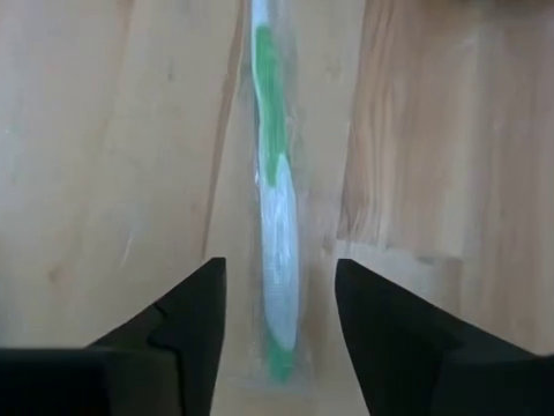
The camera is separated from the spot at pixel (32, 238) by 4.8 inches.
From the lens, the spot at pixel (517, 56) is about 5.8 inches away.
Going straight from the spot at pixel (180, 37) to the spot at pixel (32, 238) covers 3.6 inches.
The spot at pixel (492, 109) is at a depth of 5.6 inches.
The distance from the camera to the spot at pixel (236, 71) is 5.4 inches.
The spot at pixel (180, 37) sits 5.5 inches from the camera.
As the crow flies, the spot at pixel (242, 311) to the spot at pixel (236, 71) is 3.4 inches.
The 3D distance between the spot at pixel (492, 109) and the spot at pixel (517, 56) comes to 0.9 inches.
